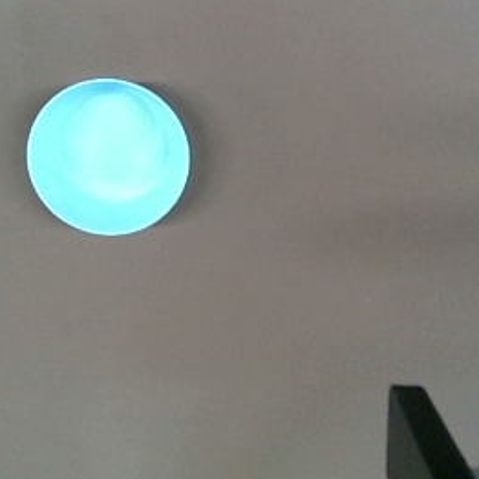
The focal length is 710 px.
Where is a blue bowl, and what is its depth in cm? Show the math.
Pixel: (110, 158)
Edges: (26, 157), (191, 157)
Apparent size = 191 - 26 = 165 px
Physical size ≈ 12.5 cm
Distance = focal length × physical size / apparent size = 710 × 12.5 / 165 = 53.8 cm
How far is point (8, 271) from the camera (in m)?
0.59
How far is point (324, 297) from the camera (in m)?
0.60
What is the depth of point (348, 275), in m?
0.60
